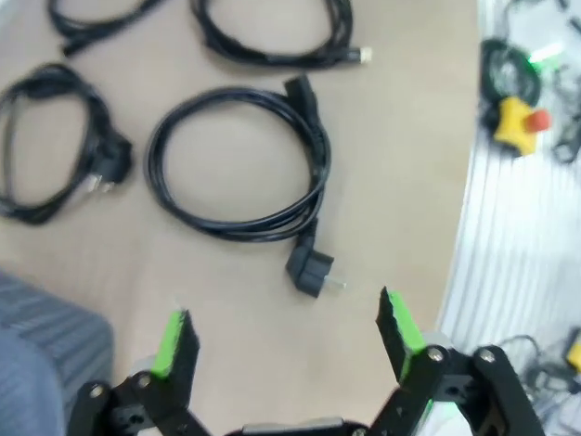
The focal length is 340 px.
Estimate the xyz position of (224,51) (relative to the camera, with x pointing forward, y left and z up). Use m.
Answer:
(0.282, 0.061, 0.154)

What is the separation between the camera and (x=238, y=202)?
0.293 m

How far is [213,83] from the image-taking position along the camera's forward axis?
0.296 metres

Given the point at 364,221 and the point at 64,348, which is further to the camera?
the point at 364,221

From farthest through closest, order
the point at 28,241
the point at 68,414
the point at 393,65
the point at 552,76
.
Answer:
the point at 552,76 → the point at 393,65 → the point at 28,241 → the point at 68,414

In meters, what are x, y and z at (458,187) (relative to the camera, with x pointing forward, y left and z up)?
(0.323, -0.177, 0.032)

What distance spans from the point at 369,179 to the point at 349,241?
0.203 ft

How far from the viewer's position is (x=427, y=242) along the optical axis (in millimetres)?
314

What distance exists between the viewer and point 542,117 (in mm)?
401

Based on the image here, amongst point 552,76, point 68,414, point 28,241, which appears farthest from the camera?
point 552,76

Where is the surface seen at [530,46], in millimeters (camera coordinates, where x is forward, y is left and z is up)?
(477, -468, 339)

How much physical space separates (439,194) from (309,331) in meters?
0.187

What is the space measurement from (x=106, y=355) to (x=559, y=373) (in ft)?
2.435

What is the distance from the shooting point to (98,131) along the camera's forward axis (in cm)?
25.9

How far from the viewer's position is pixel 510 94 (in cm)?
49.6

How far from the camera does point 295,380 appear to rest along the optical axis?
0.952 feet

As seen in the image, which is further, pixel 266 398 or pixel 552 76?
pixel 552 76

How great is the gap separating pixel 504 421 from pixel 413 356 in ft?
0.130

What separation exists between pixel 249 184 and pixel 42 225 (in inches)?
8.31

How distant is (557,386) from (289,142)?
2.208 feet

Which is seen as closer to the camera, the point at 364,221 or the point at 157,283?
the point at 157,283

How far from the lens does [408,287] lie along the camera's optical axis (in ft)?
1.015

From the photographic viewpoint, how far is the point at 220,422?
279 millimetres
